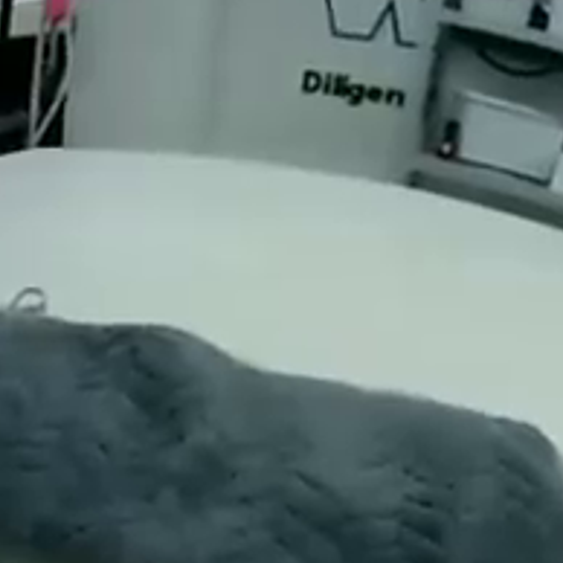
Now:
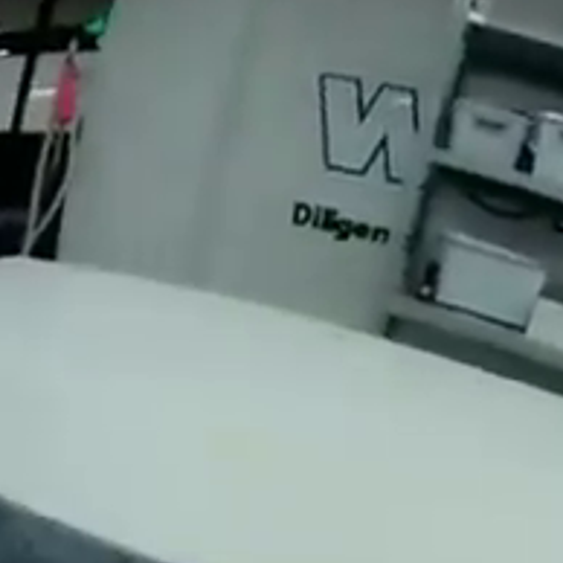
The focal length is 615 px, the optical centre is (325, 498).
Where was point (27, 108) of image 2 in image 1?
[13, 15]
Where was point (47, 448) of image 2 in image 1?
[119, 298]
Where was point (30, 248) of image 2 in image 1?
[37, 145]
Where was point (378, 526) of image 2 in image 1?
[450, 345]
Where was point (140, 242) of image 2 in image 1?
[149, 126]
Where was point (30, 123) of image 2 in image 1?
[18, 28]
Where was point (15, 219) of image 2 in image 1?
[17, 121]
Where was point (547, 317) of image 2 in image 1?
out of view
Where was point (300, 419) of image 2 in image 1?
[355, 259]
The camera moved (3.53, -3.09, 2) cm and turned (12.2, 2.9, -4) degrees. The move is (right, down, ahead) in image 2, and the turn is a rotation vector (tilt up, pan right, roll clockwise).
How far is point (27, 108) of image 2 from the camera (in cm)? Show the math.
In image 1: (13, 15)
Lens distortion: too large to triangulate
Depth ≈ 302.4 cm
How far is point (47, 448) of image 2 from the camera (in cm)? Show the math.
In image 1: (119, 298)
Lens distortion: too large to triangulate
Depth ≈ 40.9 cm
